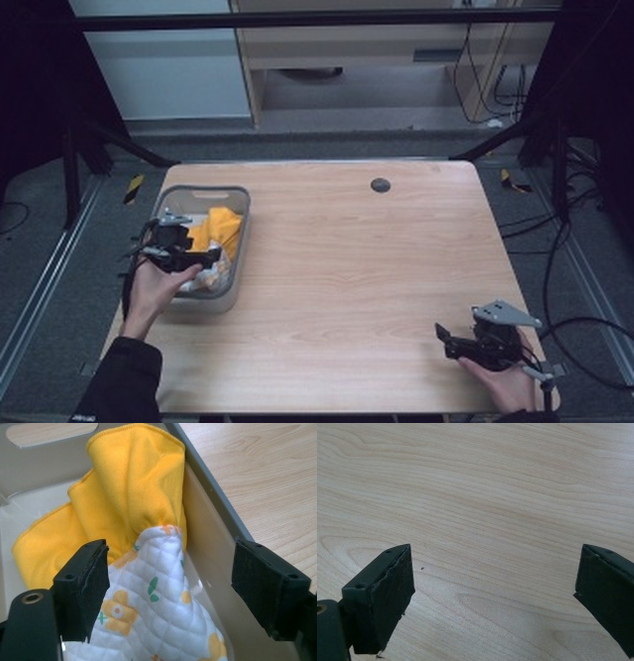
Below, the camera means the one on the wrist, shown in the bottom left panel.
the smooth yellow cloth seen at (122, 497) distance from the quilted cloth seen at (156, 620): 3.0 inches.
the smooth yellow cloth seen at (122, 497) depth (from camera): 5.3 inches.
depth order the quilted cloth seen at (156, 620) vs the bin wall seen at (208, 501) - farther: The bin wall.
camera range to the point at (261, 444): 11.8 inches.
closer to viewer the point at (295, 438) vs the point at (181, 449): The point at (181, 449).
